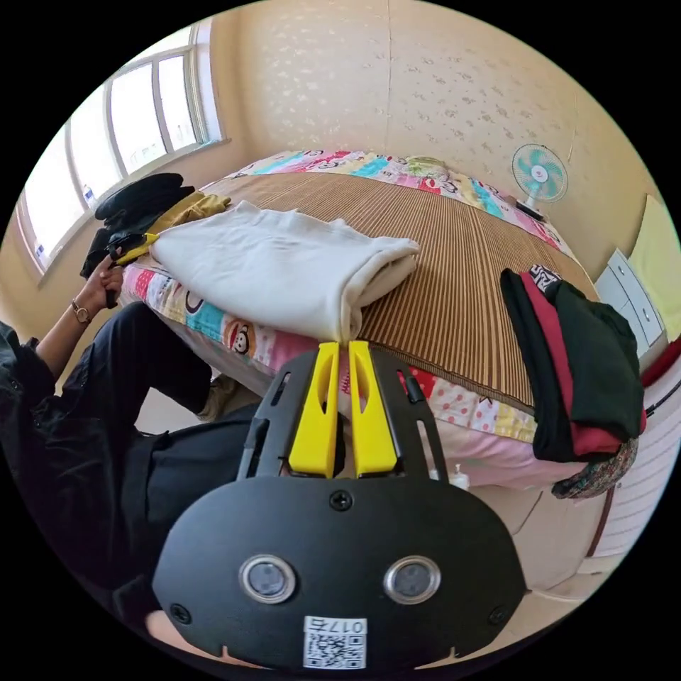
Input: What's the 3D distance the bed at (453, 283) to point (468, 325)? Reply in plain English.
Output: Somewhere around 13.2 centimeters.
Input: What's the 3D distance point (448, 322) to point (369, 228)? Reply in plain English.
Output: Somewhere around 39.5 centimeters.
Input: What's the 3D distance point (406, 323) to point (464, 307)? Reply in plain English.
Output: Somewhere around 16.1 centimeters.
